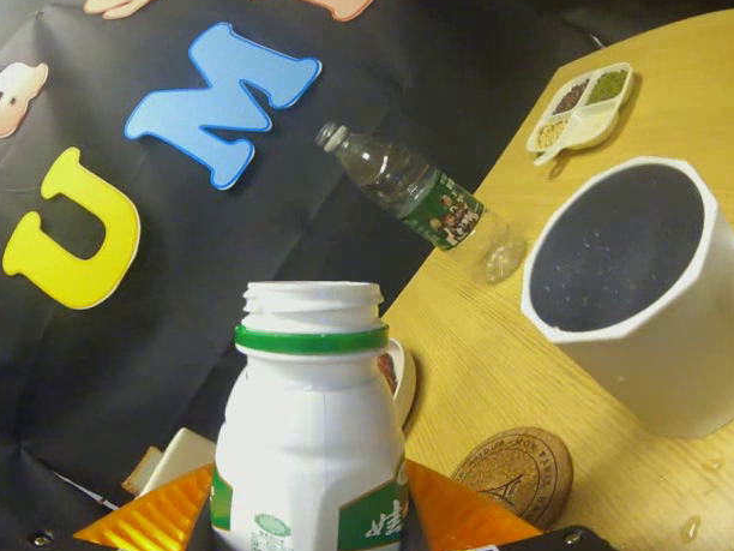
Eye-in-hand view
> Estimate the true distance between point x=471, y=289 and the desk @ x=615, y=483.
The actual distance between point x=471, y=289 and the desk @ x=615, y=483 is close to 27.9cm.
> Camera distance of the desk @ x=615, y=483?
The distance between the camera and the desk @ x=615, y=483 comes out to 10.7cm.
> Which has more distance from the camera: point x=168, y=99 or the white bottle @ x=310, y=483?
Of the white bottle @ x=310, y=483 and point x=168, y=99, the more remote from the camera is point x=168, y=99.
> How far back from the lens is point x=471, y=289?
Seen from the camera, point x=471, y=289 lies at a depth of 37.7cm.
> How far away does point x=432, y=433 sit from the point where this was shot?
In this image, the depth of point x=432, y=433 is roughly 24.1cm.
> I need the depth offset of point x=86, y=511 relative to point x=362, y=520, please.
Along the viewing axis, point x=86, y=511 lies beyond point x=362, y=520 by 47.9cm.
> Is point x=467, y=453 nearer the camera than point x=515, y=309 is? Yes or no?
Yes.
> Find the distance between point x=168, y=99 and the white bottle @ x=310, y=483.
The straight-line distance between point x=168, y=99 and the white bottle @ x=310, y=483 is 82.4cm.
